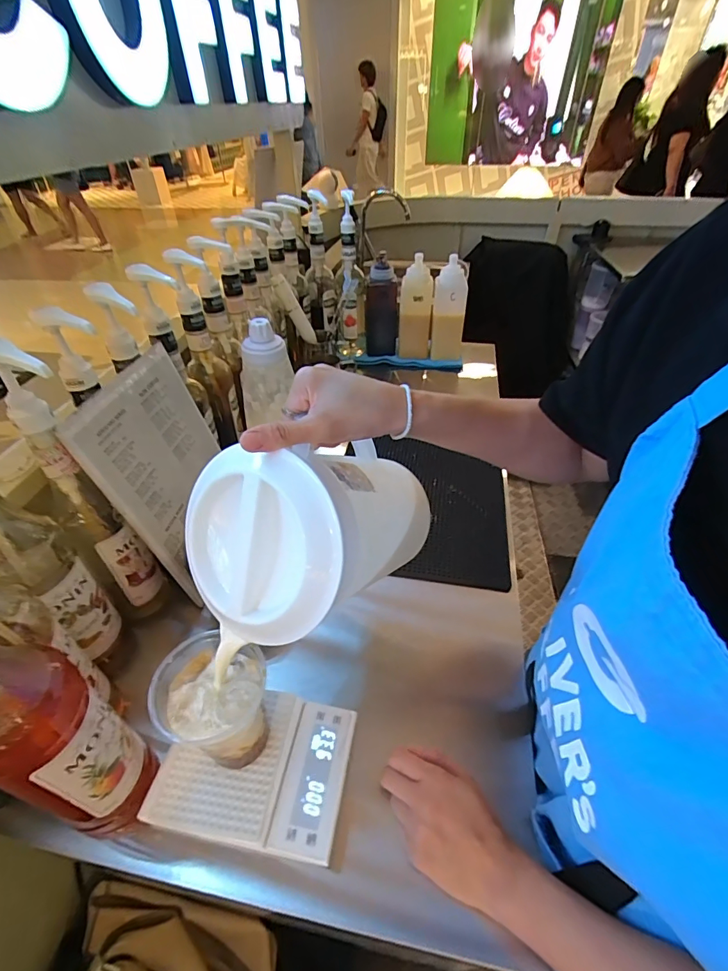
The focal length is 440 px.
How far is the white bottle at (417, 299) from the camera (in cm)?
110.4
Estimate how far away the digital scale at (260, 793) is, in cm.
43.6
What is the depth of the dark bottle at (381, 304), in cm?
109.5
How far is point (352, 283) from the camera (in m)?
1.036
